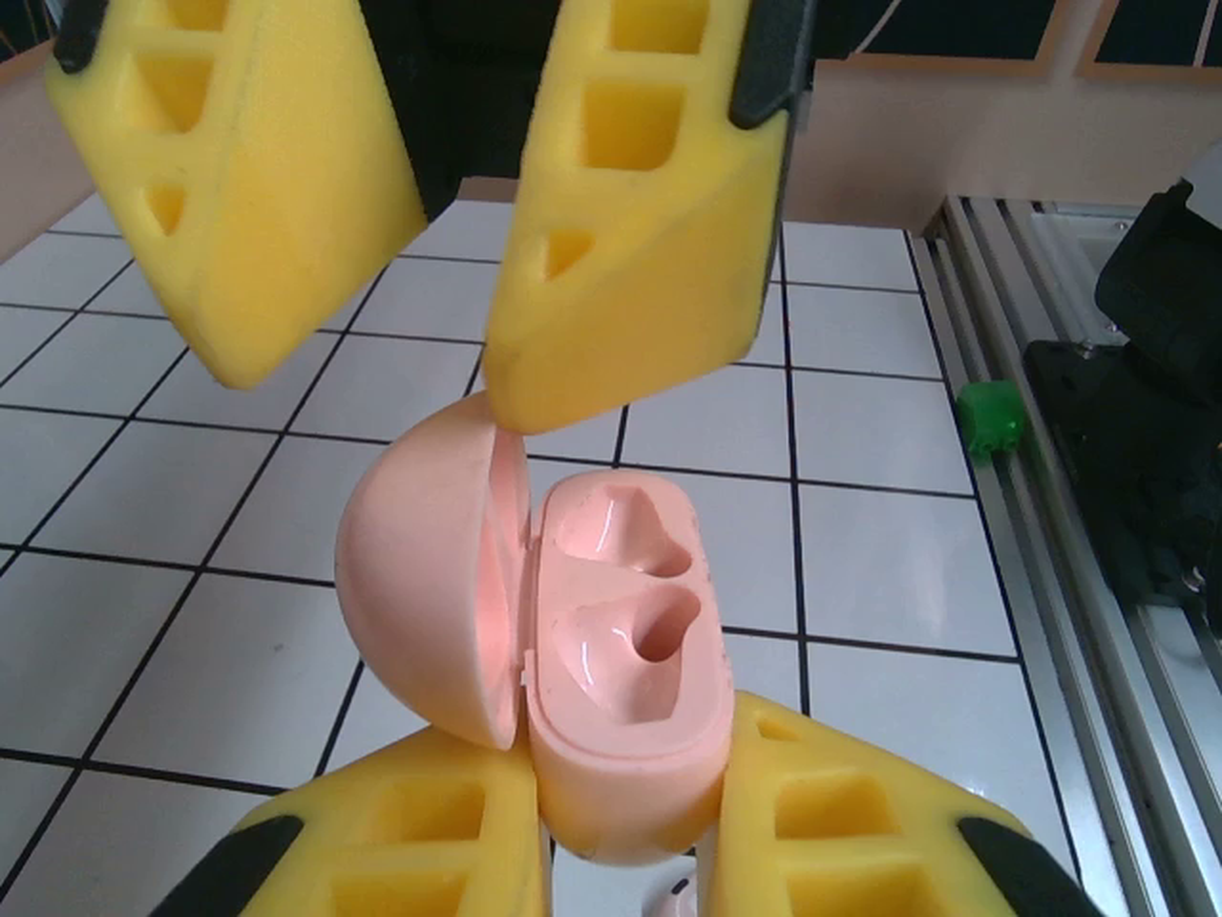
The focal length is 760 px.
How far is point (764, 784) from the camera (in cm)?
6.8
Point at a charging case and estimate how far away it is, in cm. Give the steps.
Location: (579, 612)
Edge pixels: (384, 455), (725, 761)
Span in the image = sqrt((725 - 384)^2 + (761 - 455)^2) = 458 px
Physical span: about 4.4 cm
Depth = focal length * physical span / span in the image = 760 * 4.4 / 458 = 7.3 cm
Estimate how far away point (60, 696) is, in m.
0.333
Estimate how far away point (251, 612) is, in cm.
36.4
